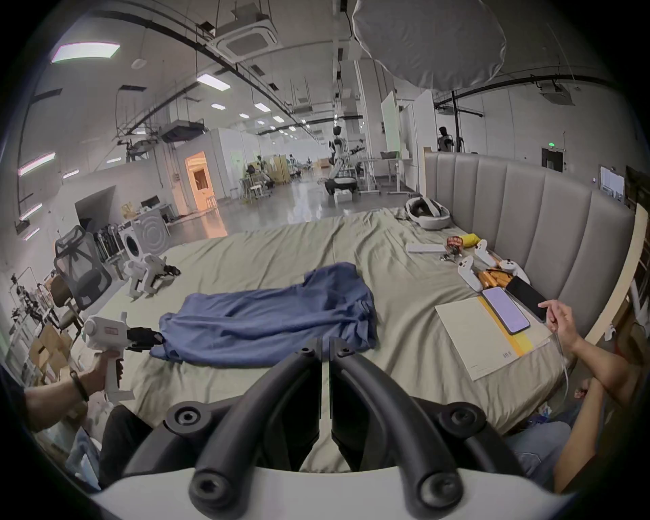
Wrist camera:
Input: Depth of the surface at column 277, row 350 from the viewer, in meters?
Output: About 0.38 meters from the camera.
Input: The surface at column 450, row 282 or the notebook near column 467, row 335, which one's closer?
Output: It's the notebook near column 467, row 335.
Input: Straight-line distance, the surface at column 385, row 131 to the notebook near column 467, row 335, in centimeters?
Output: Best guess: 474 centimeters.
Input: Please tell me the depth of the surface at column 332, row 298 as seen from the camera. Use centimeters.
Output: Maybe 49 centimeters.
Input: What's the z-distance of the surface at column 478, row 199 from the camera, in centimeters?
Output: It's 57 centimeters away.
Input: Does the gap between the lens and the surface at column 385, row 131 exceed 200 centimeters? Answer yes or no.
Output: yes
